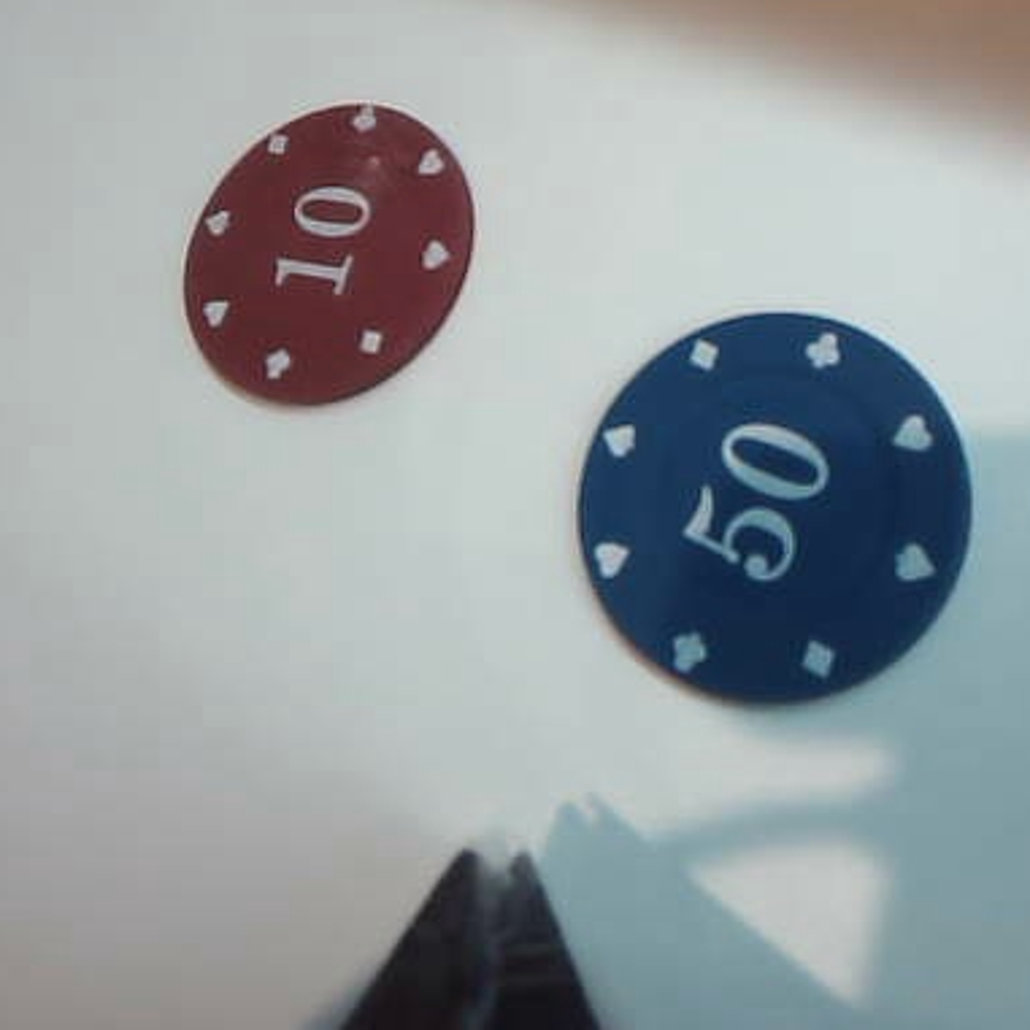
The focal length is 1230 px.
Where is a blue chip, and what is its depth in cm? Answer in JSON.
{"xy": [779, 504], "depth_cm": 12.0}
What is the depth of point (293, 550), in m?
0.139
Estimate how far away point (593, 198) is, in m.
0.139
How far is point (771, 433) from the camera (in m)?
0.123
